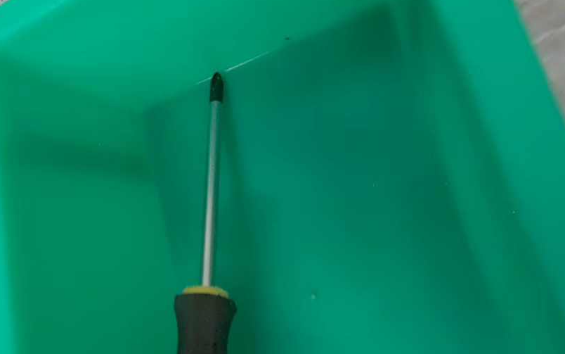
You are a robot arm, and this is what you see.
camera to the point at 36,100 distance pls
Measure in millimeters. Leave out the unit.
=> 124
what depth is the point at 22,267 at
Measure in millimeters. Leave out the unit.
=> 106
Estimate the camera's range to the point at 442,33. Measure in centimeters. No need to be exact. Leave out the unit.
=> 9
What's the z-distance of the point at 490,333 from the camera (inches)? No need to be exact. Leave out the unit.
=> 6
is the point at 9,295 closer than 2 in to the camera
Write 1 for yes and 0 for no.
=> 0
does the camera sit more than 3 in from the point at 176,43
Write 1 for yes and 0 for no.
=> 1
